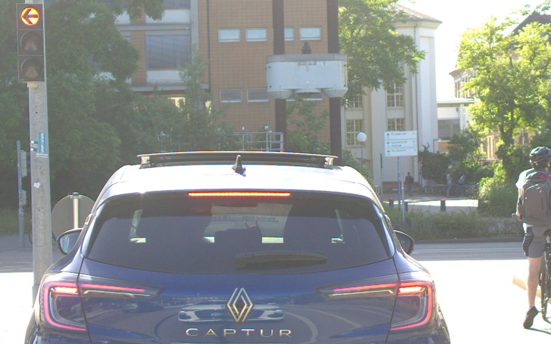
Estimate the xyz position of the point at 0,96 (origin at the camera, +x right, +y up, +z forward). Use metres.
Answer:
(-10.71, 2.92, 51.71)

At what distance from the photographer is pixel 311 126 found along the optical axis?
6678 centimetres

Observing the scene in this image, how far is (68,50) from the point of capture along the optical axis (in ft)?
176

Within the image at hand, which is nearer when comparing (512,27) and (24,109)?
(24,109)

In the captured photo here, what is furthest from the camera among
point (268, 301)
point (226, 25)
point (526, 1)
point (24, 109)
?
point (226, 25)

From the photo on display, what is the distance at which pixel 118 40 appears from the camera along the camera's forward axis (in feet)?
180

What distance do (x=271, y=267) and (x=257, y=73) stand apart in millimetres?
74913

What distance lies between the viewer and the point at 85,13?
54524 millimetres

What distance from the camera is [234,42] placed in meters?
79.6

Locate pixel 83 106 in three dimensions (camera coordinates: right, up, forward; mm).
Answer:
(-7632, 2587, 52700)

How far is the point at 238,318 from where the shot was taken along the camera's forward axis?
15.7 feet

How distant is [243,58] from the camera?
7958cm

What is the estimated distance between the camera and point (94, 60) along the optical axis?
53879mm

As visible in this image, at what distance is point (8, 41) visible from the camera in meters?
51.6

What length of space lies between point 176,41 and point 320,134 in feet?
52.0

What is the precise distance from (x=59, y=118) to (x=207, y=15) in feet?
92.0

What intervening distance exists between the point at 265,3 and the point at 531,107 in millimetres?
16950

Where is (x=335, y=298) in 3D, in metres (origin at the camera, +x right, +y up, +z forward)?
(0.22, -0.47, 4.94)

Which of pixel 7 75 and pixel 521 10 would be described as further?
pixel 521 10

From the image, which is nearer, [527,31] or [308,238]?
[308,238]

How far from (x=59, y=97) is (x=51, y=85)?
0.66 m

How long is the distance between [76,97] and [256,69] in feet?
92.2

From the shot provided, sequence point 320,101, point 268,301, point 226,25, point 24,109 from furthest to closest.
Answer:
point 226,25 > point 320,101 > point 24,109 > point 268,301
